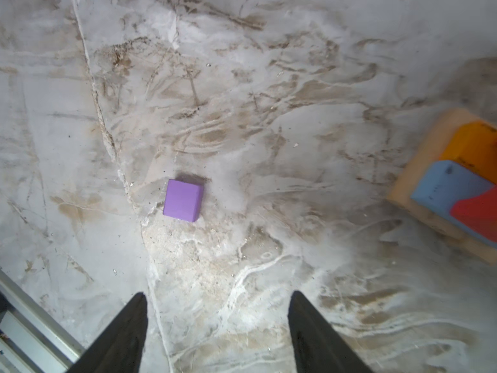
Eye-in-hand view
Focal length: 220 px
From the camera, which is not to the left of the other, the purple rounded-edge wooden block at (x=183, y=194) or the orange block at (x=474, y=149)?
the orange block
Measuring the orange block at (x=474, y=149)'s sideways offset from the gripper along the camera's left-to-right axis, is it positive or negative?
positive
